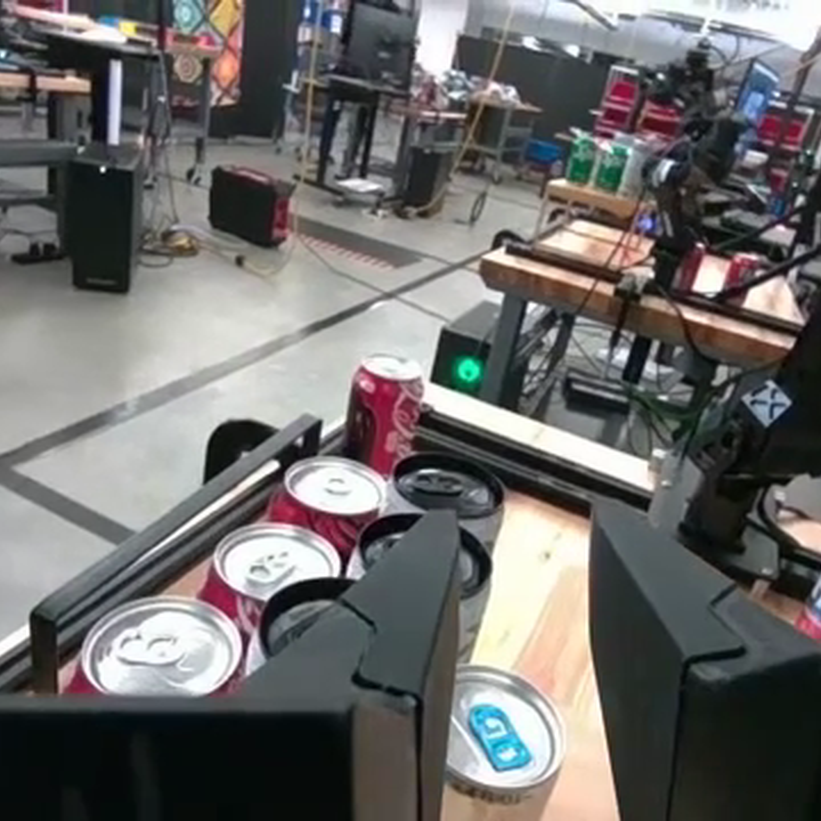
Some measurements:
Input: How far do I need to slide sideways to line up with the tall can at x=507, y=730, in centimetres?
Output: Looks like 1.5 cm to the right.
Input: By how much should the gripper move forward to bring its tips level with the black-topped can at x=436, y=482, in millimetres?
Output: About 223 mm, forward only.
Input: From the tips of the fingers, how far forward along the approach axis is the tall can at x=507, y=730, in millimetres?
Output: Around 102 mm forward.
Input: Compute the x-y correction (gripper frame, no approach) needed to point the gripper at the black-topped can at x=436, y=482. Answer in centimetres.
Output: Move 0.9 cm to the left and 9.4 cm down.
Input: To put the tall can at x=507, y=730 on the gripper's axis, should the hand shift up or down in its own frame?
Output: In the tool frame, pointing straight at the tall can at x=507, y=730 requires the gripper to move down.
